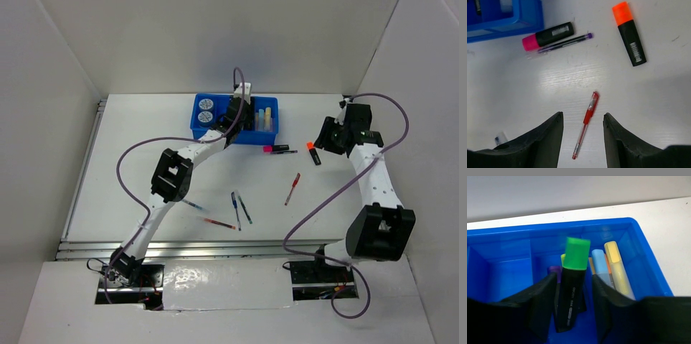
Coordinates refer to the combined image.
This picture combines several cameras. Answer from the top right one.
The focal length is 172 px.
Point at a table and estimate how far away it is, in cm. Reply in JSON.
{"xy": [583, 114], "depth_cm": 34.0}
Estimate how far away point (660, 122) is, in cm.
30.3
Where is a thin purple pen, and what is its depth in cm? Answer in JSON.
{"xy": [565, 42], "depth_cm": 32.0}
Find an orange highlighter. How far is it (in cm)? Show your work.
Location: (630, 34)
Edges: (619, 3), (639, 64)
Span in pixels = √((639 − 619)² + (64 − 3)²) = 64 px
Actual span ≈ 10.5 cm
Depth = focal length × actual span ÷ span in pixels = 172 × 10.5 ÷ 64 = 28.2 cm
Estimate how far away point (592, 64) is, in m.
0.32
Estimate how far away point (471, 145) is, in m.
0.44
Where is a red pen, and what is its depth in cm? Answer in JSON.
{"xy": [585, 124], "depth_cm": 33.6}
